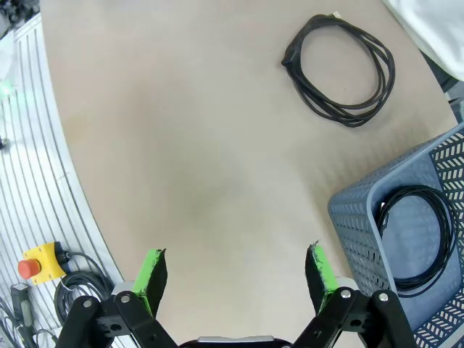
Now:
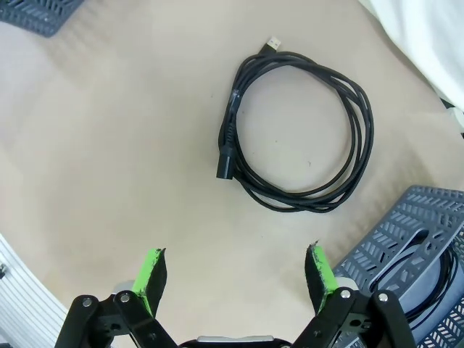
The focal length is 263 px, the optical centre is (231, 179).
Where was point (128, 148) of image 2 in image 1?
[217, 34]
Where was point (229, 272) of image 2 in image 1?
[260, 151]
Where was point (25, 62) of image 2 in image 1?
out of view
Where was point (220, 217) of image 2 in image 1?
[269, 101]
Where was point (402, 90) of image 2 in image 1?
[417, 77]
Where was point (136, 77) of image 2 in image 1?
[240, 0]
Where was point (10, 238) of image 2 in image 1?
[58, 77]
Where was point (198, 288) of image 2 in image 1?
[226, 158]
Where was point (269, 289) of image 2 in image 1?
[290, 182]
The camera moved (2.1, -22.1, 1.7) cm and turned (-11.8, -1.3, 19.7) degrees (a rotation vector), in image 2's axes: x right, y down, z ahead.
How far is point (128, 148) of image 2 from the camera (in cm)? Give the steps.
Match in image 1: (217, 34)
Lens distortion: too large to triangulate
Depth ≈ 27.8 cm
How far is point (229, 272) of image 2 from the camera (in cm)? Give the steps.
Match in image 1: (260, 151)
Lens distortion: too large to triangulate
Depth ≈ 29.6 cm
